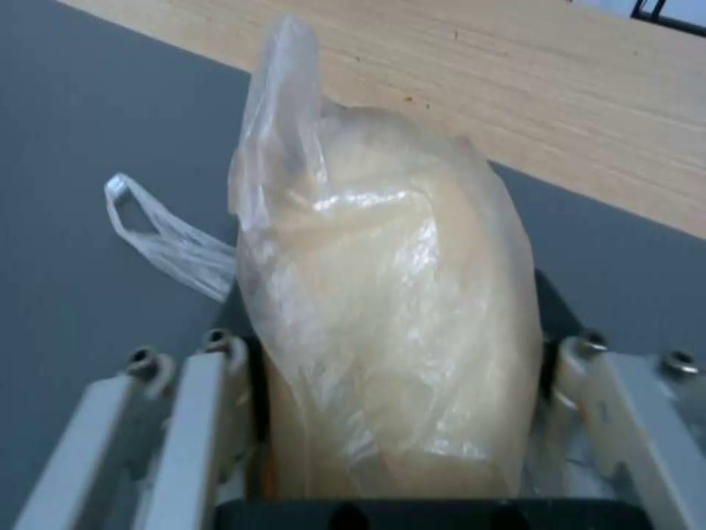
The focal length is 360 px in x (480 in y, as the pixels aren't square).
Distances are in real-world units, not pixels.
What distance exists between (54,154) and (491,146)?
0.197 m

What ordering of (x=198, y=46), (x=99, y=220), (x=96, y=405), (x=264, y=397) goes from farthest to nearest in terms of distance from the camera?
(x=198, y=46) > (x=99, y=220) > (x=264, y=397) > (x=96, y=405)

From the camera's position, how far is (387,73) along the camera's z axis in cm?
21.7

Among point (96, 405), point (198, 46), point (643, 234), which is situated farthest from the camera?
point (198, 46)

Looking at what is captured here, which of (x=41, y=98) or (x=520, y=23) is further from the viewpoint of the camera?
(x=520, y=23)

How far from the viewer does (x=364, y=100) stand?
195 mm

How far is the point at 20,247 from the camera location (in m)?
0.119

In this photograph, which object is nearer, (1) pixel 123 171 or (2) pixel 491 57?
(1) pixel 123 171

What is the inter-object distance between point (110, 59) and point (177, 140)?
75 mm

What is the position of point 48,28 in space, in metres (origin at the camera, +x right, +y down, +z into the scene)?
(-0.176, -0.100, 0.205)

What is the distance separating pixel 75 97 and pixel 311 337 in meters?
0.164

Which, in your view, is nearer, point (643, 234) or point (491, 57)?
point (643, 234)

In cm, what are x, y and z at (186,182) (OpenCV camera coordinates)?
(-6.8, -2.4, 14.4)

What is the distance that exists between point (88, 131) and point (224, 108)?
0.191ft

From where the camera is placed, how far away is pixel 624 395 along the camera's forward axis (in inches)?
2.66

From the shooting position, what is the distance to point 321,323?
0.087 meters

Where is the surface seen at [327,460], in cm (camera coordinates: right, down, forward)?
(-0.6, 3.4, 8.1)

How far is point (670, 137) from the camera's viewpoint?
204 mm

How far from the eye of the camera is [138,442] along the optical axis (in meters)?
0.071

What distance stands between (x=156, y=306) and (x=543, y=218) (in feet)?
0.497

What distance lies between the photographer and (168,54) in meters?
0.201

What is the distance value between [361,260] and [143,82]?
0.525ft

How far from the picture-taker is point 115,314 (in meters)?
0.110
